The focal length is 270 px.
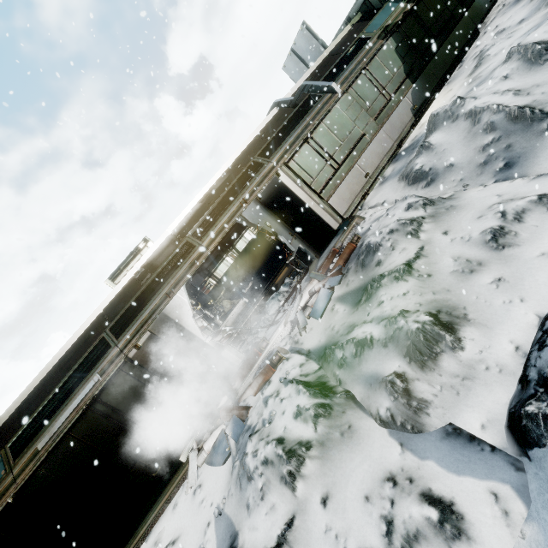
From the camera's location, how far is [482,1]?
1174 cm

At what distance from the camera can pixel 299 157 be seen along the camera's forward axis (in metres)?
8.72

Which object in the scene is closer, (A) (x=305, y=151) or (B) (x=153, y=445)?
(B) (x=153, y=445)

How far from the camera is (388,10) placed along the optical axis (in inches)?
444

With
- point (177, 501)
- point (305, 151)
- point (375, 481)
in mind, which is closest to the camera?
point (375, 481)

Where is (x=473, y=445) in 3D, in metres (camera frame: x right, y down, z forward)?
(2.33, 2.00, 3.19)

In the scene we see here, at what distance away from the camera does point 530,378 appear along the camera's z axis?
121 inches

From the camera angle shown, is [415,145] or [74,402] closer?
[74,402]

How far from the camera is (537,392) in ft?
9.63

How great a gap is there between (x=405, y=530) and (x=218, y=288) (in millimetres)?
14034

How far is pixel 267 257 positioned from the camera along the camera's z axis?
16.5m

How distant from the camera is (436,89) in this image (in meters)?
10.7

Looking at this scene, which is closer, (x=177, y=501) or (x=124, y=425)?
(x=177, y=501)

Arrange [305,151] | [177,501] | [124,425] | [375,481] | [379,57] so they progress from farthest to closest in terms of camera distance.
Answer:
[379,57] > [305,151] > [124,425] > [177,501] > [375,481]

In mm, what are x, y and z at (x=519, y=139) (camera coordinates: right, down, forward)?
(5085, -2795, 5680)

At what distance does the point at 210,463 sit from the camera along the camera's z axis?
6.18 m

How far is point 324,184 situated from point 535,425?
7.67m

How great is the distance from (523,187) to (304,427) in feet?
19.0

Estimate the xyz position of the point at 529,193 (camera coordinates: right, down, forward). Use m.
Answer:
(4.49, -1.41, 4.81)

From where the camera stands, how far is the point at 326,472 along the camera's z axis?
3.86 m

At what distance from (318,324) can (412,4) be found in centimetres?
1340

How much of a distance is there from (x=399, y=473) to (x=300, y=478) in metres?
1.36

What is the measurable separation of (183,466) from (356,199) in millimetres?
9184
